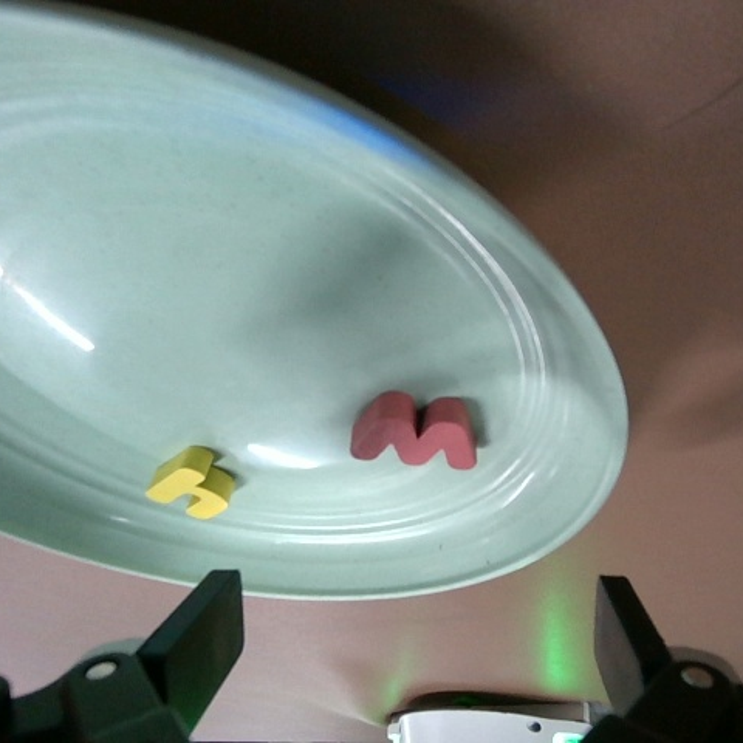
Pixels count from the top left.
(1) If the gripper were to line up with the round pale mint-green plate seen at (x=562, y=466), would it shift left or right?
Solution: For the round pale mint-green plate seen at (x=562, y=466), it's right.
